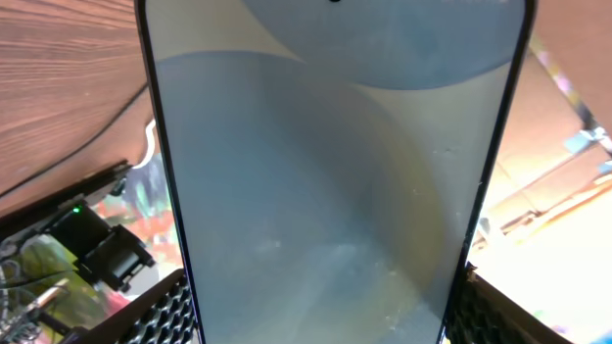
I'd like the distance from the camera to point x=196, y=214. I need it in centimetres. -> approximately 7.5 centimetres
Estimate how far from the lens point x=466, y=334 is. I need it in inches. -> approximately 2.6 inches
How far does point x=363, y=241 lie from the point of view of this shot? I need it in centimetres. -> approximately 7.5 centimetres
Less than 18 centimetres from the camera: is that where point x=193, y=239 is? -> yes
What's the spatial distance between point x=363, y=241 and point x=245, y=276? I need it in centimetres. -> approximately 3.2 centimetres
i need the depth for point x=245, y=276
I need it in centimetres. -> approximately 8.2 centimetres
